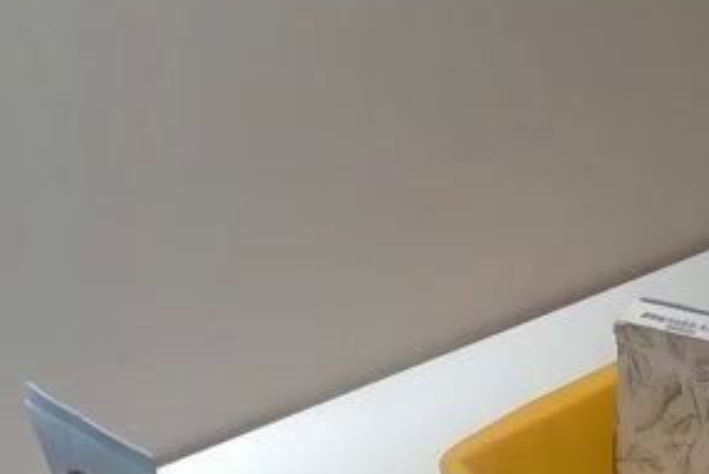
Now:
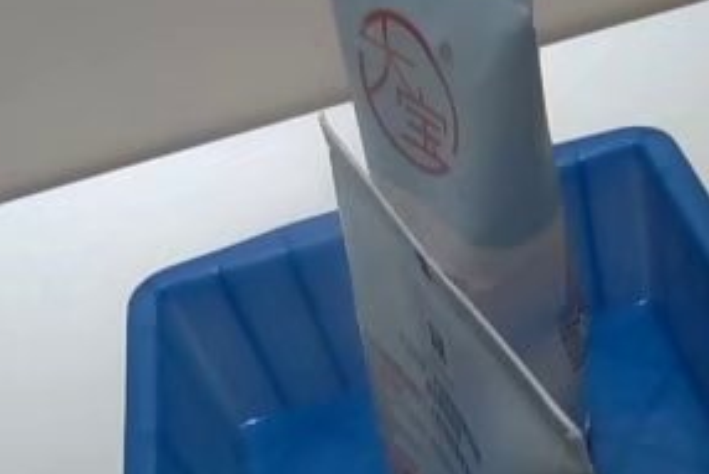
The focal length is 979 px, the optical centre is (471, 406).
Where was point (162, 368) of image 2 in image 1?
out of view
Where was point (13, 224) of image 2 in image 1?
out of view
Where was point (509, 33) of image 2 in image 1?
out of view
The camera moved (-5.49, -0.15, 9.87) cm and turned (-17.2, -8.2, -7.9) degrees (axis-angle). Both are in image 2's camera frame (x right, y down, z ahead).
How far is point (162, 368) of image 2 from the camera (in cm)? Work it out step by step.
In image 1: out of view, so can't triangulate
Estimated depth ≈ 29.9 cm
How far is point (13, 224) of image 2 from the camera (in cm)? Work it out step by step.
In image 1: out of view, so can't triangulate
Estimated depth ≈ 45.1 cm
